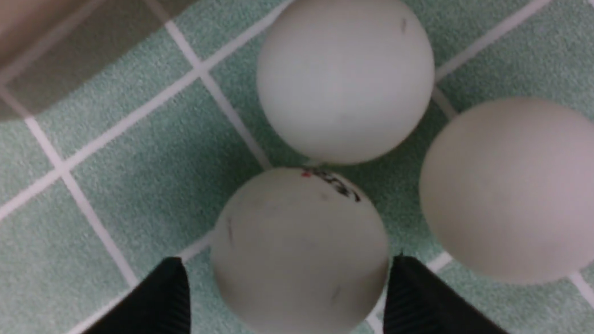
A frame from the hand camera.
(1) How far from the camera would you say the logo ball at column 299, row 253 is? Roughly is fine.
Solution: Somewhere near 10 centimeters.
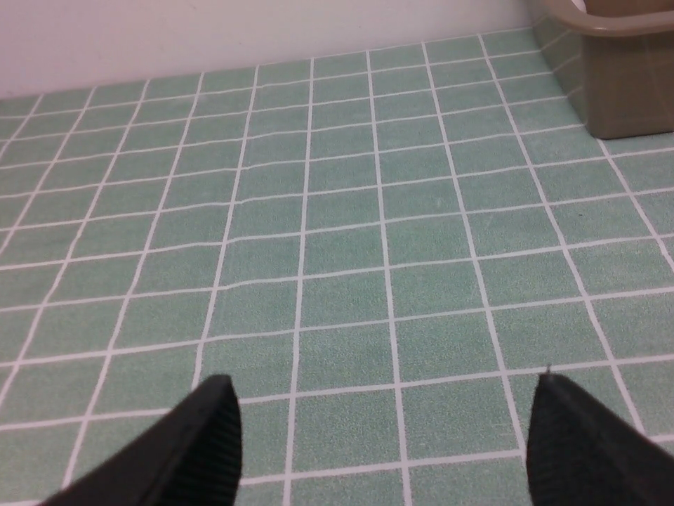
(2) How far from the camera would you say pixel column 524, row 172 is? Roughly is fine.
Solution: Somewhere near 39 centimeters.
